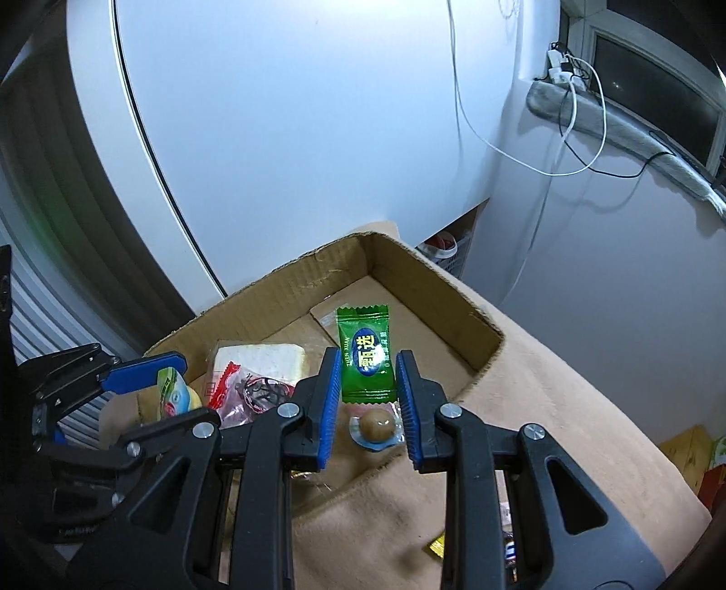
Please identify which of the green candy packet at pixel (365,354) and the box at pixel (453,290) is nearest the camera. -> the green candy packet
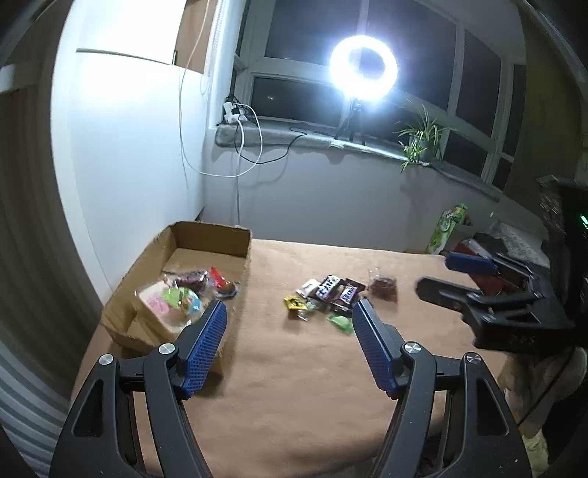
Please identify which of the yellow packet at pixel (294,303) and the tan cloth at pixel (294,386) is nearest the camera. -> the tan cloth
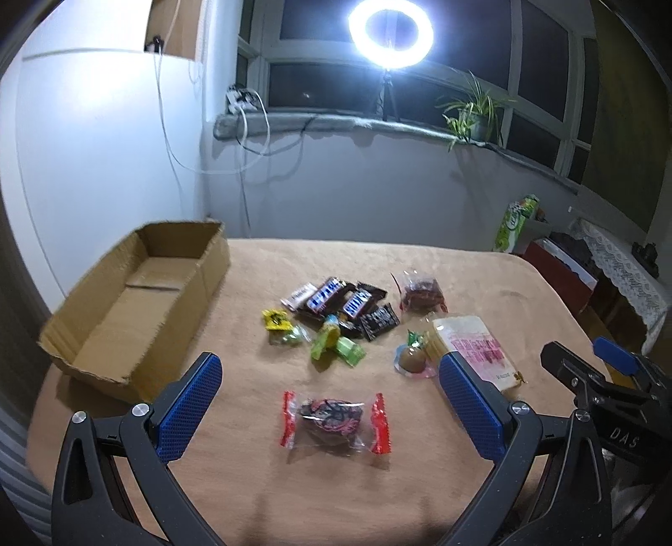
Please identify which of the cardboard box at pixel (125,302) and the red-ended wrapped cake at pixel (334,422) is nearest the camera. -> the red-ended wrapped cake
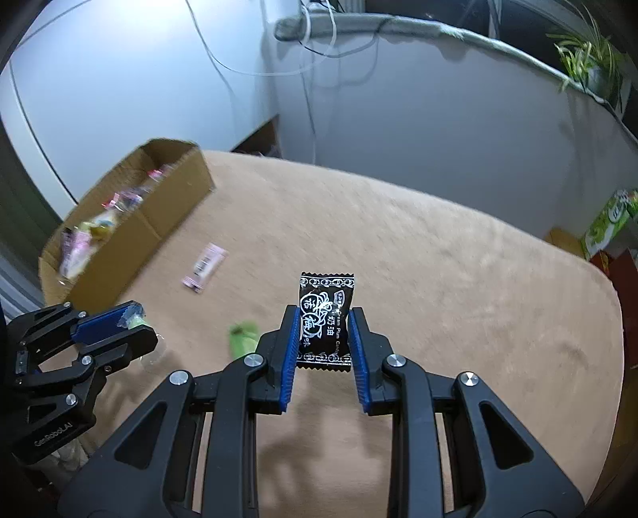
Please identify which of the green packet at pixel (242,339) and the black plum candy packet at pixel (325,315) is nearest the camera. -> the black plum candy packet
